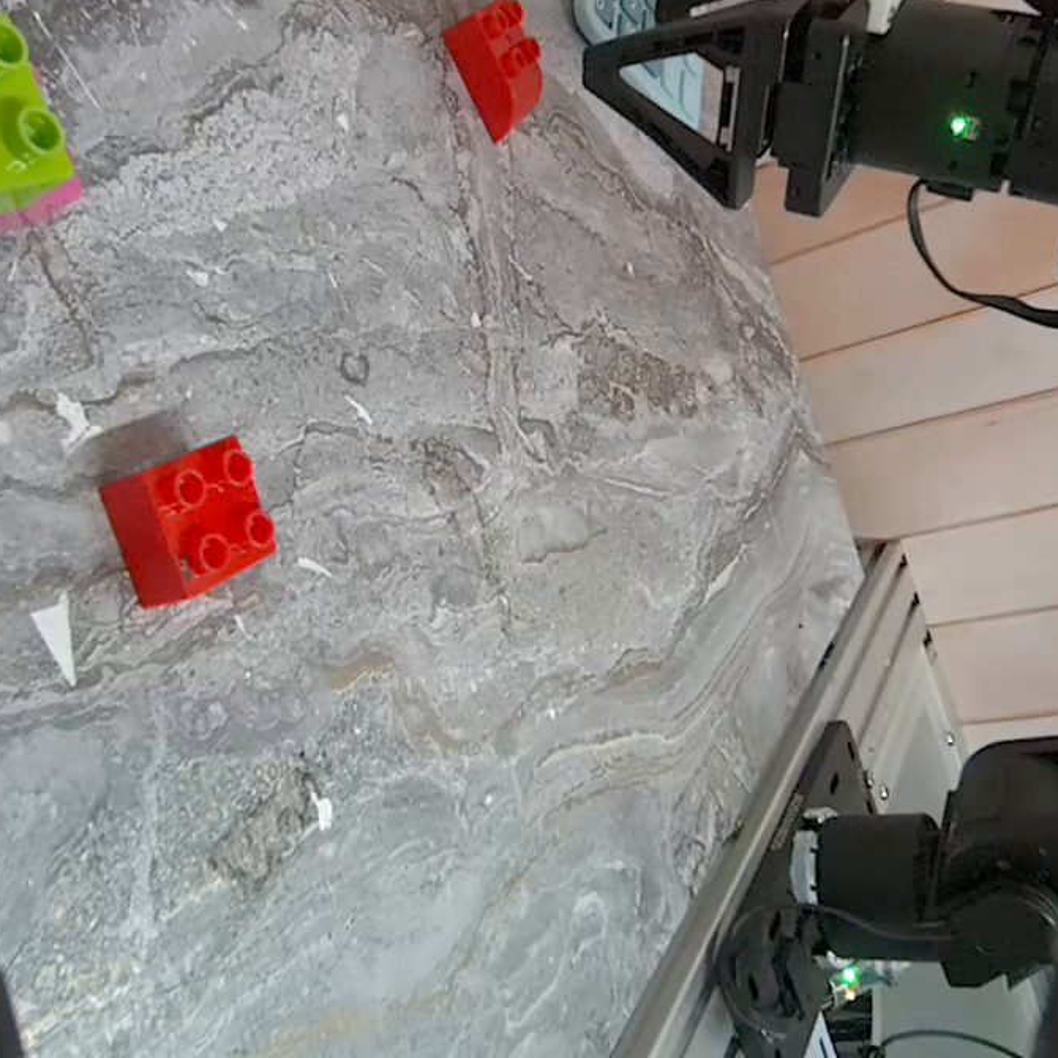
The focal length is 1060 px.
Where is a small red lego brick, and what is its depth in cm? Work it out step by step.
Position in the image: (185, 517)
Edge pixels: (122, 550), (258, 500)
Size in the image = √((258 - 122)² + (550 - 500)²) = 145 px
Real size ≈ 3.4 cm
Depth = focal length · real size / size in the image = 1060 · 3.4 / 145 = 24.9 cm
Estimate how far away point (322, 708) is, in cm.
30.5
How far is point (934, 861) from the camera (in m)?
0.485
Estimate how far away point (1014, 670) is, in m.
0.773
